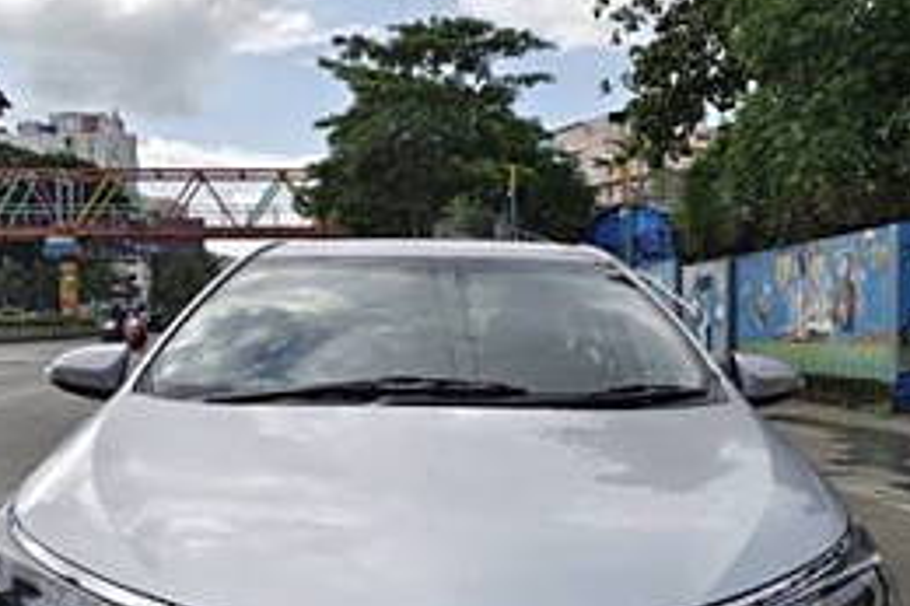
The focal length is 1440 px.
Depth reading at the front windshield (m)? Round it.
3.6 m
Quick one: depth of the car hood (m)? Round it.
2.5 m
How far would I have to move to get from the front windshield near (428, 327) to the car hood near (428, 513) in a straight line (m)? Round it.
1.1 m
